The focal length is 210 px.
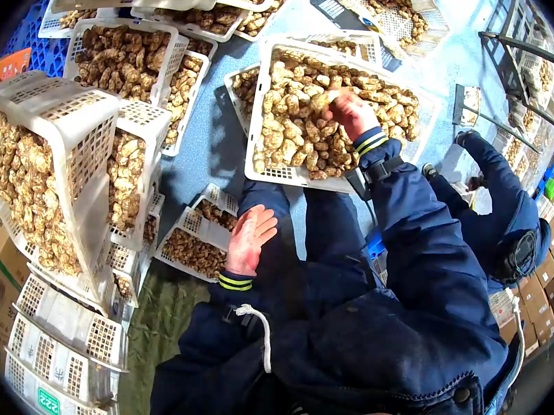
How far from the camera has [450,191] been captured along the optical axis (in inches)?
35.94

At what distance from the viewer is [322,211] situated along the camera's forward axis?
0.671m

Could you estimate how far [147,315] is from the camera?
1.027m

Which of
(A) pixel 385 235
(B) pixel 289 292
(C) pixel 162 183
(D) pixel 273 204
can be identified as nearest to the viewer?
(A) pixel 385 235

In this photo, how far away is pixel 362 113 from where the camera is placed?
1.149 ft

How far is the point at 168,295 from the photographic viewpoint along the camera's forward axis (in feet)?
4.109

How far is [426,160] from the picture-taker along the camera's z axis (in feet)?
3.474

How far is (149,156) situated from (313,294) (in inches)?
15.37

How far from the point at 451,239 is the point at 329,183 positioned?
36.9cm

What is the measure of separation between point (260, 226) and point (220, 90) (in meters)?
0.673

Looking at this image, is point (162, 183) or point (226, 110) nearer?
point (226, 110)

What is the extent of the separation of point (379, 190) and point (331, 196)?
1.143 feet

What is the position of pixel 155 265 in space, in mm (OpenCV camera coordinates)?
(-841, 400, 1266)

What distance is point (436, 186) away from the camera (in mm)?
987

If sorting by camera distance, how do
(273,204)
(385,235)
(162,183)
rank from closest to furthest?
(385,235) < (273,204) < (162,183)

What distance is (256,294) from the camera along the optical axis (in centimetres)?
37.8

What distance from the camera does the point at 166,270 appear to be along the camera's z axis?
1.358 meters

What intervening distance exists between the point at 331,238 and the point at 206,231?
62.8 cm

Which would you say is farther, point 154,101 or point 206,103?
point 206,103

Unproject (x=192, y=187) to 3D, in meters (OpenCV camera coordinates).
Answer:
(-0.462, -0.110, 1.108)

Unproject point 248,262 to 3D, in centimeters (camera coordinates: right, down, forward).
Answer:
(-5.2, 10.1, 38.4)

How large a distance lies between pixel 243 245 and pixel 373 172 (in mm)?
276

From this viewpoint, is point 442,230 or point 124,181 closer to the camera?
point 442,230
